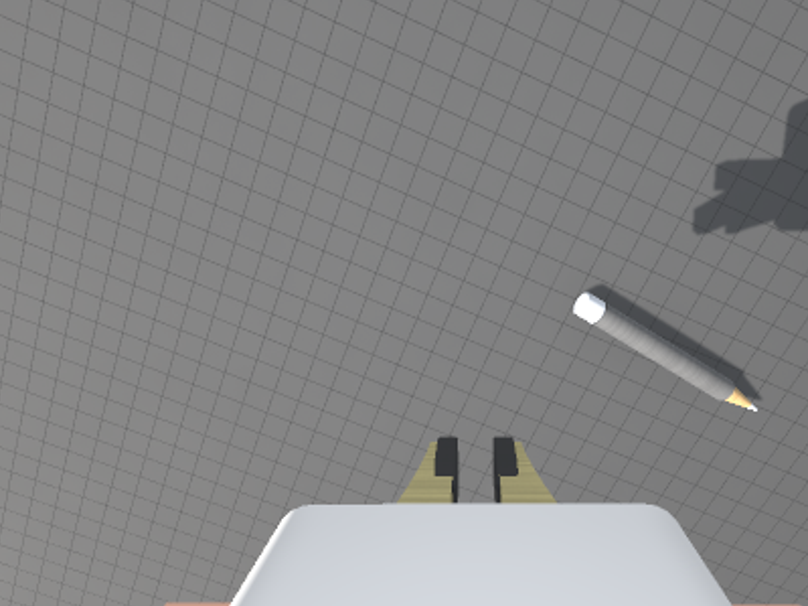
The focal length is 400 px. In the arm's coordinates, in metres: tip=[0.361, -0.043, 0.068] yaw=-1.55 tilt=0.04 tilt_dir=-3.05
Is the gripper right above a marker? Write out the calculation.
Marker: at (659, 349)
Going straight down, the gripper lands at: (473, 317)
Error right in the picture ≈ 0.104 m
Error up in the picture ≈ -0.016 m
Picture right, in the arm's axes = (cos(yaw), sin(yaw)) = (cos(-1.55), sin(-1.55)) = (0.021, -1.000)
Picture up, in the arm's axes = (-sin(yaw), cos(yaw)) = (1.000, 0.021)
Move = error right * picture right + error up * picture up = 0.104 * (0.021, -1.000) + (-0.016) * (1.000, 0.021) = (-0.014, -0.104) m
New position = tip + move = (0.361, -0.043) + (-0.014, -0.104) = (0.347, -0.147) m
Distance to move = sqrt((-0.014)^2 + (-0.104)^2) = 0.105 m
Lined up (within 0.02 m)? 0.105 >= 0.02, so no
